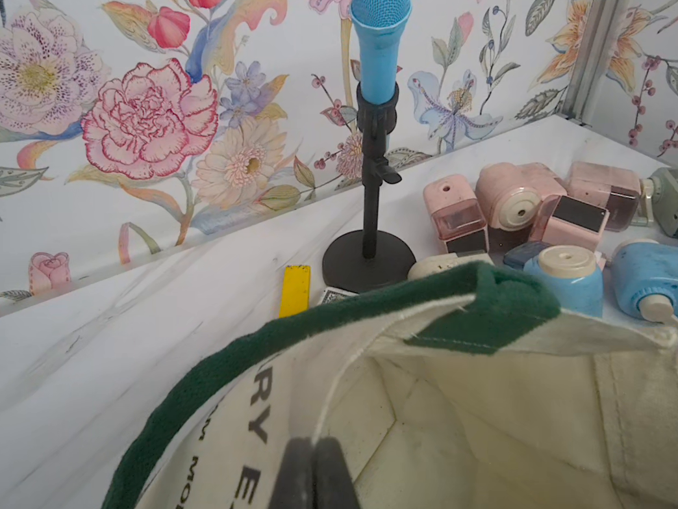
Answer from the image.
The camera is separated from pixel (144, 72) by 17.7 in.
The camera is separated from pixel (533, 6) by 26.5 in.
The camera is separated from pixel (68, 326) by 18.4 in.
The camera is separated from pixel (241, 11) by 18.3 in.
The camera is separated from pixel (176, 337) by 18.0 in.
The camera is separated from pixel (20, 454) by 14.7 in.
